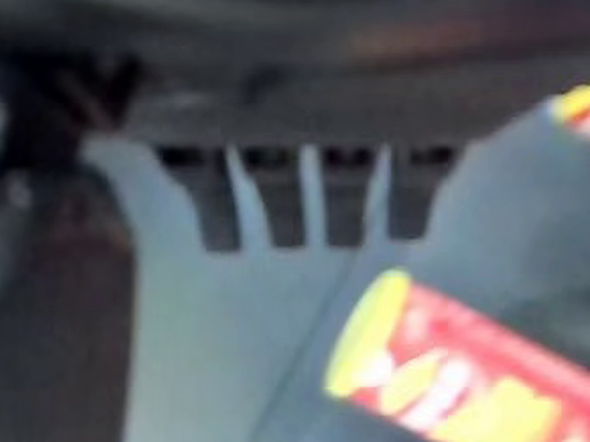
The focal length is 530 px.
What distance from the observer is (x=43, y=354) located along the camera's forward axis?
0.223 feet

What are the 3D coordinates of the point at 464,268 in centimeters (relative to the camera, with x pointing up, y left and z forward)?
(-3.5, -12.4, 38.2)

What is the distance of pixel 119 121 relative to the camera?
0.231 ft

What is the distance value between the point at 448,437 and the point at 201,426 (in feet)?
0.79

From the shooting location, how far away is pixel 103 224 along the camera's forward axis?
0.237 ft

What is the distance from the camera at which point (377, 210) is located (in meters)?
0.39

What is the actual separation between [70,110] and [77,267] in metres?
0.02

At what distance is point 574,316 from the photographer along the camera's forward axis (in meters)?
0.37

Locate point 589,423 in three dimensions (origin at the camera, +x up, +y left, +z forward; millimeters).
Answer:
(-93, -135, 231)

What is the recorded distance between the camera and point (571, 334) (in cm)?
37.2

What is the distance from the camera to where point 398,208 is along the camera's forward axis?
122 mm

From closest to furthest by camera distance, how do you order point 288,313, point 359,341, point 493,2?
1. point 493,2
2. point 359,341
3. point 288,313

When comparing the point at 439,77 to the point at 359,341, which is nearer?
the point at 439,77

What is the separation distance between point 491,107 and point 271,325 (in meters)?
0.36

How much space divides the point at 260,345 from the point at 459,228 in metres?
0.17

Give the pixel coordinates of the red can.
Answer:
[532,412]

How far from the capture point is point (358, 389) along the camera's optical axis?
0.25 m

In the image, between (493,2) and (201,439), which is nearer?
(493,2)
